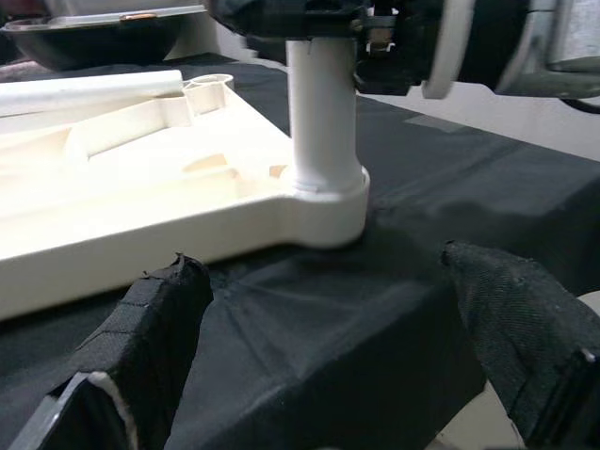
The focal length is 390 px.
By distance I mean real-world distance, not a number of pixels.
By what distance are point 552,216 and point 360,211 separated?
12.9 centimetres

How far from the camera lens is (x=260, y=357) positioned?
169 mm

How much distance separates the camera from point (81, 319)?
0.198m

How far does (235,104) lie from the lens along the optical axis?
0.429 metres

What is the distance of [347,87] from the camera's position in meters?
0.201

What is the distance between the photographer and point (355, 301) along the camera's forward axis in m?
0.194

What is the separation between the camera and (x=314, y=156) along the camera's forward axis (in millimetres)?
221

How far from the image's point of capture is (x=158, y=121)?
449 mm

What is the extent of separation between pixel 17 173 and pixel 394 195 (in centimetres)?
30.1

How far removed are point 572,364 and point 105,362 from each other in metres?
0.075

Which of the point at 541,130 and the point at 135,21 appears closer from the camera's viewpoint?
the point at 541,130

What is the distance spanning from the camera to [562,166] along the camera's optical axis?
0.309 m

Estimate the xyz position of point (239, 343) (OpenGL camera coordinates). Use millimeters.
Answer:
(-27, -54, -177)

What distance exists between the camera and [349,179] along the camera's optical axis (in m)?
0.230

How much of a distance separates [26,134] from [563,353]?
1.517ft

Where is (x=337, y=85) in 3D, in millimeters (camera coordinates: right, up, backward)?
(19, 71, -197)

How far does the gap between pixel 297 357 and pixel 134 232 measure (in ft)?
0.363

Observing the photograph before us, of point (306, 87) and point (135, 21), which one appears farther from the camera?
point (135, 21)

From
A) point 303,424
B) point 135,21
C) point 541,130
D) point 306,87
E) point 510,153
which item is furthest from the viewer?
point 135,21

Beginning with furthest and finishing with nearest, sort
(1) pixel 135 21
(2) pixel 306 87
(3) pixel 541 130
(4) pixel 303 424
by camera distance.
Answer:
(1) pixel 135 21 → (3) pixel 541 130 → (2) pixel 306 87 → (4) pixel 303 424

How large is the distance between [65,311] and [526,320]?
21.3 centimetres

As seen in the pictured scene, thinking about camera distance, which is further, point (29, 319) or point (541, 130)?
point (541, 130)

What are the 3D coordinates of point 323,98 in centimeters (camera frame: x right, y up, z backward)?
(1.2, 6.6, -20.0)
